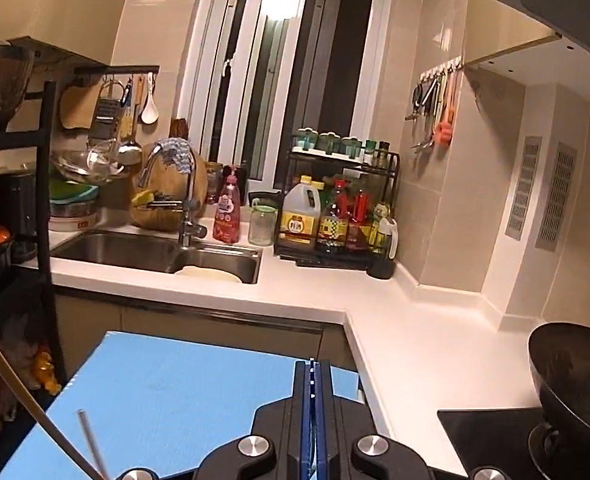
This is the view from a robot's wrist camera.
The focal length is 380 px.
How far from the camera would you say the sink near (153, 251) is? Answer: 1.278 m
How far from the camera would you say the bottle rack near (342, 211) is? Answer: 1.298 m
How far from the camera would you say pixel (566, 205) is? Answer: 0.831 m
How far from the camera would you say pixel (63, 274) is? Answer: 0.872 m
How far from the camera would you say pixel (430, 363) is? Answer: 0.707 m
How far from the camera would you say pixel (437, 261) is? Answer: 1.020 m
